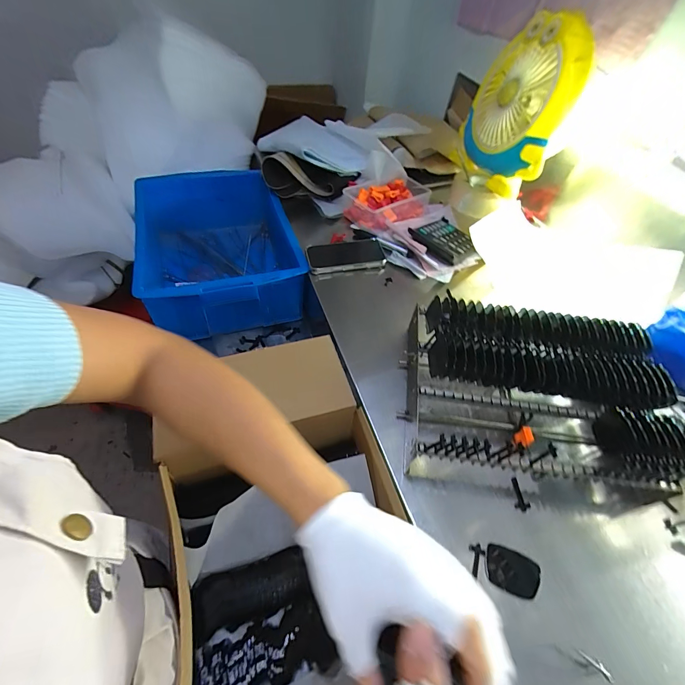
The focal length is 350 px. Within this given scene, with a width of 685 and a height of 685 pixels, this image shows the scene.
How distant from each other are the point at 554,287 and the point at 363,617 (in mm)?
851

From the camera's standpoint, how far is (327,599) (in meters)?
0.234

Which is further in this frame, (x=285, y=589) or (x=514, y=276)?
(x=514, y=276)

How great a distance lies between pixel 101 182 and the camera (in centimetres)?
86.0

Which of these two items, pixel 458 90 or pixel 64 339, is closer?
pixel 64 339

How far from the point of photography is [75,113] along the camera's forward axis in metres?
0.919

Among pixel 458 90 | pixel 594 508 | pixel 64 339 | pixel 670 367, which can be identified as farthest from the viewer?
pixel 458 90

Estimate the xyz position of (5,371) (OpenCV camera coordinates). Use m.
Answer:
(-0.186, 0.016, 0.192)

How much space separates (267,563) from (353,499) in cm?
26.8

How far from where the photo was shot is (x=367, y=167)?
0.812m

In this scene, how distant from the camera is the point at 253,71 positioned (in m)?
0.853

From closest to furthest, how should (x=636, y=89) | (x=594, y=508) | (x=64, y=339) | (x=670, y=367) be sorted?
1. (x=64, y=339)
2. (x=594, y=508)
3. (x=670, y=367)
4. (x=636, y=89)

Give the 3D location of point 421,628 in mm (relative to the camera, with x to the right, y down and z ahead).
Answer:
(45, 163, 199)

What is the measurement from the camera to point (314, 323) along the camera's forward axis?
0.754 metres

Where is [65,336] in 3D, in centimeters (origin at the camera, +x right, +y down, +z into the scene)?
(-17.8, -0.4, 22.4)

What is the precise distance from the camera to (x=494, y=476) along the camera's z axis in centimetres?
46.7

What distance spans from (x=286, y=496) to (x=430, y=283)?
0.531 metres

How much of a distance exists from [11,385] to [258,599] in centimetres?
38.5

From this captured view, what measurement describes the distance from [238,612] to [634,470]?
48.4cm

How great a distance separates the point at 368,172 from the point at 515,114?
1.039 ft

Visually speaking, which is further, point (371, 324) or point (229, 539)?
point (371, 324)

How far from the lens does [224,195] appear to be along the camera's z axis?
2.788 ft

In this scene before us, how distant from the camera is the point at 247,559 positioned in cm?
44.8
